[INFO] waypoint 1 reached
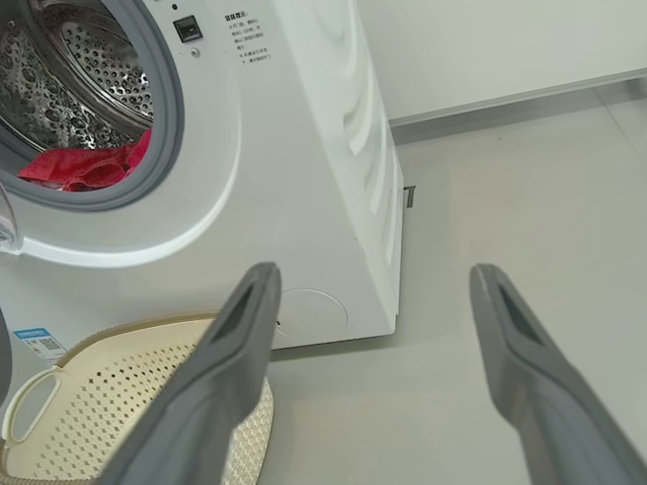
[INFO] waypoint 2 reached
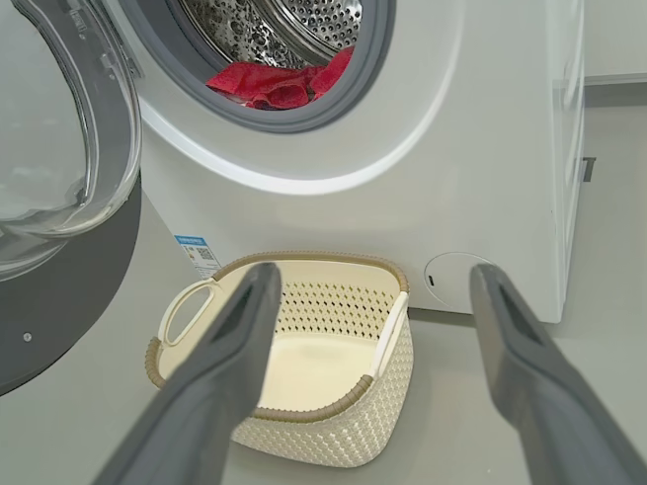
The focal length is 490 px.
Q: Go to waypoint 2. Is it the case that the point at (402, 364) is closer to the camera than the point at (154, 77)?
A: yes
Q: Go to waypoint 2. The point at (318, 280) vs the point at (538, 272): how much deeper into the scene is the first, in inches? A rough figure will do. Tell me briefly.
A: 4 inches, approximately.
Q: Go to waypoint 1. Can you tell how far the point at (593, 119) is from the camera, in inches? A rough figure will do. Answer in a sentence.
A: It's 36 inches away.
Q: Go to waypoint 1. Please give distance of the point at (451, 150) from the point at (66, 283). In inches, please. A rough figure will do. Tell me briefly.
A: Just about 29 inches.
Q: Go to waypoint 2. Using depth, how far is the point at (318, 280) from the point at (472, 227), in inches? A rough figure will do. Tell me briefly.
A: Somewhere around 8 inches.
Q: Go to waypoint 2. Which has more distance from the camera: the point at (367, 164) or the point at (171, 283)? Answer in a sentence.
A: The point at (171, 283) is further.
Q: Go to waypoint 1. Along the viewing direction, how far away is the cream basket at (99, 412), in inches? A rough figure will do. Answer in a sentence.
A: Its depth is about 24 inches.
